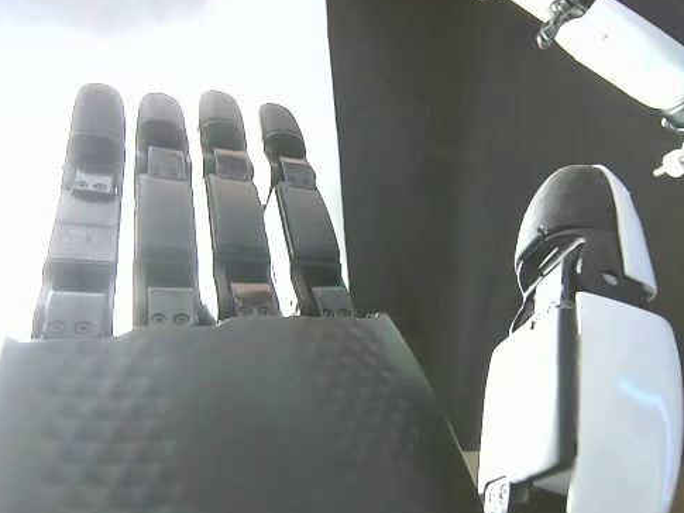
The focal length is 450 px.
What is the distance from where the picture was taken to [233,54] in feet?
1.739

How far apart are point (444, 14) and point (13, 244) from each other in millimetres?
721

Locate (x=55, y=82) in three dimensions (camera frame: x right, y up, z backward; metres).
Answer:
(-0.253, 0.155, -0.398)

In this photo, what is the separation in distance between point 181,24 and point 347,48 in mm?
260

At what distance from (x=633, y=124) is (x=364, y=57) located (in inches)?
17.93

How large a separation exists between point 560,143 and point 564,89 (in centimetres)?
8.5

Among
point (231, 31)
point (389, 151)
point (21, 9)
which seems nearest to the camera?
point (21, 9)

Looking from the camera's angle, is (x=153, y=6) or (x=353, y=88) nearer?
(x=153, y=6)

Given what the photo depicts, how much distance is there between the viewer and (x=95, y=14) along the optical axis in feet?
1.368

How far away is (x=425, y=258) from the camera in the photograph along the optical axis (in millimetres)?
879

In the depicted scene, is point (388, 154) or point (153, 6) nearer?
point (153, 6)

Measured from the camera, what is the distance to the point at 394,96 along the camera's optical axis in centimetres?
74.7

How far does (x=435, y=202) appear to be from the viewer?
85.4cm

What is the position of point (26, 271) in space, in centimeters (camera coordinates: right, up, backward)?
(-28.3, -1.2, -39.1)

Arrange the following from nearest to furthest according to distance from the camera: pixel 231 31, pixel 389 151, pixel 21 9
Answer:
pixel 21 9
pixel 231 31
pixel 389 151

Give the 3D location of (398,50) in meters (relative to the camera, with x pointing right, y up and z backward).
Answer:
(0.089, 0.324, -0.733)

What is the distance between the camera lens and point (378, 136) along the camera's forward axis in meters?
0.746

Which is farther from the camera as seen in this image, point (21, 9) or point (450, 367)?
point (450, 367)

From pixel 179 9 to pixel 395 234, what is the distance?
49.5cm

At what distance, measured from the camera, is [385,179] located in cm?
77.8

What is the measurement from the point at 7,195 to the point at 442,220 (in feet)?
2.228

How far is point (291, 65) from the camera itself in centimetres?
59.3

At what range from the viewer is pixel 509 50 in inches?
30.35
